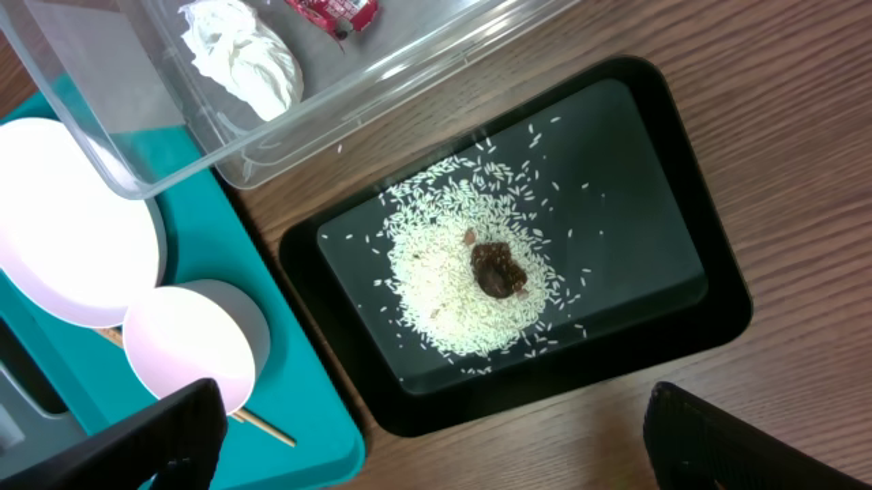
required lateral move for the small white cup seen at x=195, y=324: left
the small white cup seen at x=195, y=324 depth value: 38.2 cm
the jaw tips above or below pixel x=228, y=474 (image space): above
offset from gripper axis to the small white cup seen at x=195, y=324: 20.7 cm left and 15.2 cm down
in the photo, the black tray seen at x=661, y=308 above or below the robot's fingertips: above
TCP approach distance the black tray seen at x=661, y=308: 19.3 cm
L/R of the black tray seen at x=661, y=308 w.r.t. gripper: right
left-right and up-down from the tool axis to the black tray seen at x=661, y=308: 16.0 cm right and 9.9 cm down
